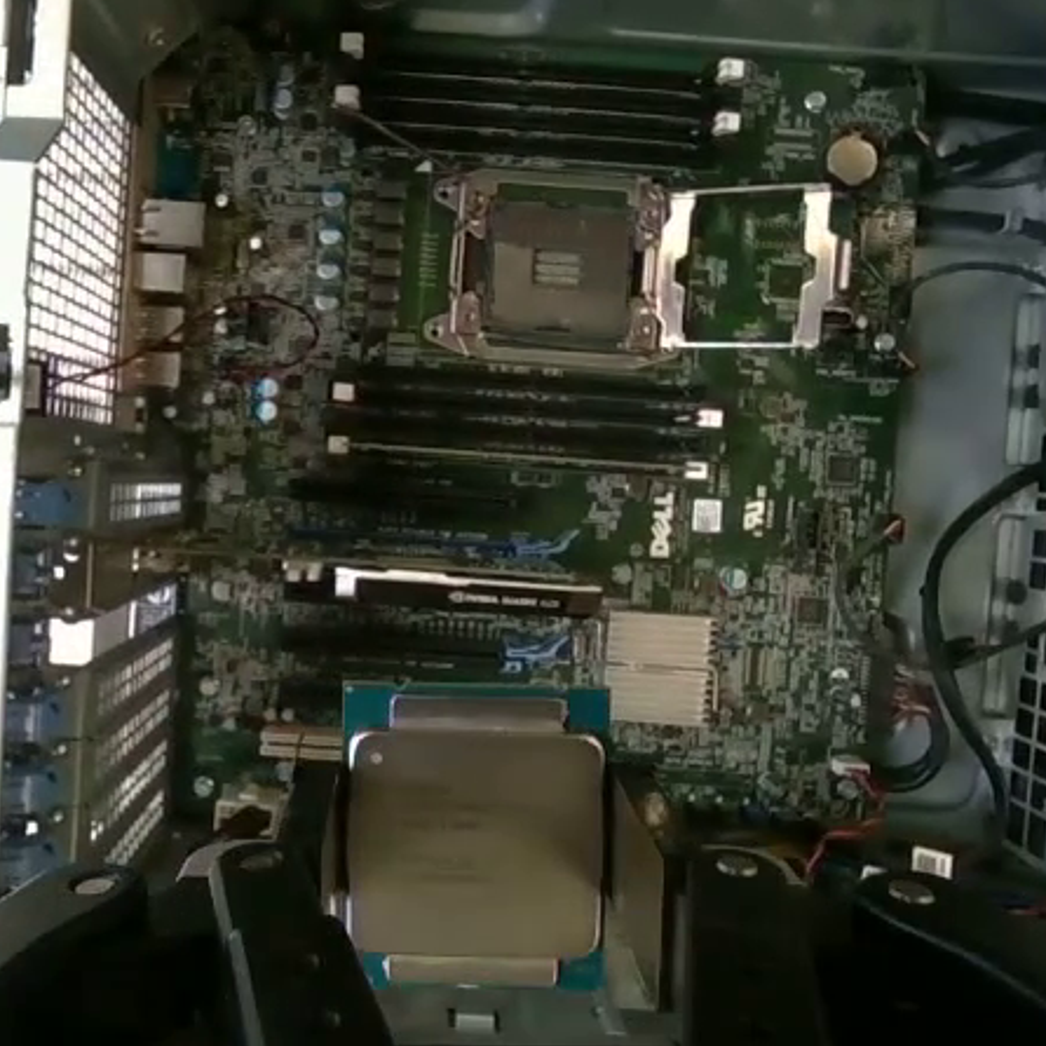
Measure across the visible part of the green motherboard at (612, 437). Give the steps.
Real size ≈ 29.0 cm
Endpoints: (176, 421), (893, 448)
Size in pixels = √((893 − 176)² + (448 − 421)²) = 718 px
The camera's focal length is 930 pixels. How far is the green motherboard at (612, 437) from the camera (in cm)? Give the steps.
Distance = focal length × real size ÷ size in pixels = 930 × 29.0 ÷ 718 = 37.6 cm
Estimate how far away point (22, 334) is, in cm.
22.6
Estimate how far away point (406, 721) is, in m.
0.157
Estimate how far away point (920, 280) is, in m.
0.383
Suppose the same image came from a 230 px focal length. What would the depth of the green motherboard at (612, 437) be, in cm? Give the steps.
Distance = focal length × real size ÷ size in pixels = 230 × 29.0 ÷ 718 = 9.3 cm
